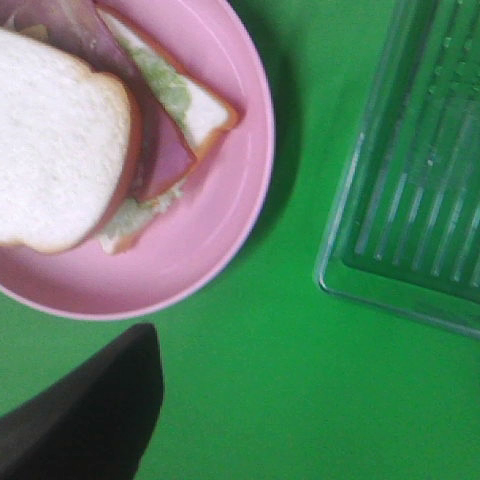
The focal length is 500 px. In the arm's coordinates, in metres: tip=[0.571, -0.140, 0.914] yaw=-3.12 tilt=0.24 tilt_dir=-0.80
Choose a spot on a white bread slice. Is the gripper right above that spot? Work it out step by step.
White bread slice: pixel (66, 119)
Where the gripper would land: (354, 219)
Gap right in the image ~ -0.143 m
Gap up in the image ~ 0.055 m
Image right, in the arm's axes = (cos(yaw), sin(yaw)) = (cos(-3.12), sin(-3.12)) = (-1.000, -0.022)
Image up, in the arm's axes = (-sin(yaw), cos(yaw)) = (0.022, -1.000)
Move = gap right * image right + gap up * image up = -0.143 * (-1.000, -0.022) + 0.055 * (0.022, -1.000) = (0.144, -0.052) m
New position = tip + move = (0.571, -0.140) + (0.144, -0.052) = (0.715, -0.192) m
Distance to move = sqrt(0.144**2 + (-0.052)**2) = 0.153 m
Lined up (within 0.02 m)? 0.153 >= 0.02, so no
